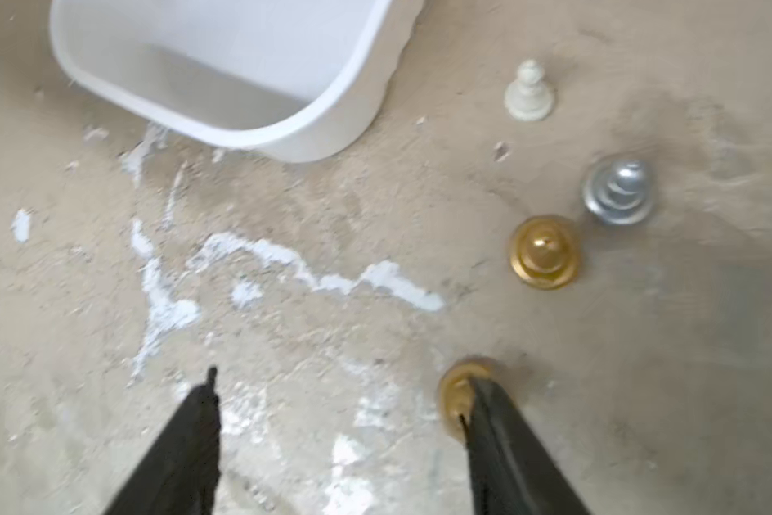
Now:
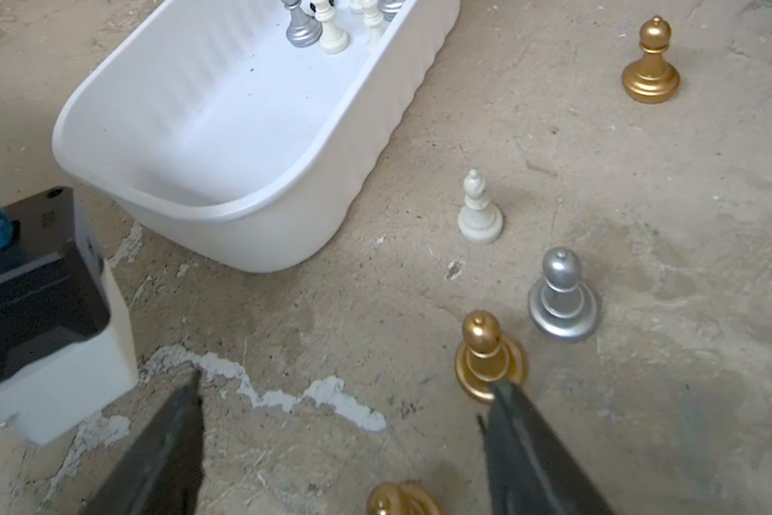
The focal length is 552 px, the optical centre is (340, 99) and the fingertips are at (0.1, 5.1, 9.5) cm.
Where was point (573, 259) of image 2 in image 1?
[639, 166]
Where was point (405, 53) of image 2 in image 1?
out of view
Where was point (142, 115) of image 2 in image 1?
out of view
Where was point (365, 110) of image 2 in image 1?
out of view
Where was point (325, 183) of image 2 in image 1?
[367, 83]
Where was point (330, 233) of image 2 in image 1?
[371, 119]
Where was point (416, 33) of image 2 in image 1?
out of view
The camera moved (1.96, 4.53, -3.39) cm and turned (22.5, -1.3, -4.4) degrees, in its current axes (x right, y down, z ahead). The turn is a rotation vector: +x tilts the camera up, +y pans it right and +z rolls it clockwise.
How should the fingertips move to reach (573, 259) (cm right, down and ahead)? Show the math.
Match in image 1: (639, 166)
Lens distortion: small
Without the rotation = (639, 166) rotated by (-22.5, 1.3, 4.4) degrees = (686, 442)
Disparity in y = 442 − 259 = 183 px
Pixels from centre = 442 − 99 = 343 px
Depth = (focal length × move down − pixels from centre × move ahead) ÷ disparity = (552 × 4.53 − 343 × (-3.39)) ÷ 183 = (2500.56 − (-1162.77)) ÷ 183 = 3663.33 ÷ 183 = 20.0 cm
Right of the camera ≈ 8.4 cm
Down from the camera ≈ 5.4 cm
Offset = (right, down, depth) − fingertips = (8.4, 5.4, 20.0) − (0.1, 5.1, 9.5) = (8.3, 0.3, 10.5) cm
Is that point where the fingertips would close? no
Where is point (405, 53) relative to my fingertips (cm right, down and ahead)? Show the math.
Match in image 1: out of view, so can't triangulate
Estimated depth ≈ 28.1 cm
Right of the camera = (x − centre x) × depth ÷ focal length = (405 − 340) × 28.1 ÷ 552 = 3.3 cm
Down from the camera = (y − centre y) × depth ÷ focal length = (53 − 99) × 28.1 ÷ 552 = -2.3 cm
Offset = (right, down, depth) − fingertips = (3.3, -2.3, 28.1) − (0.1, 5.1, 9.5) = (3.2, -7.4, 18.6) cm
Is that point where the fingertips would close? no
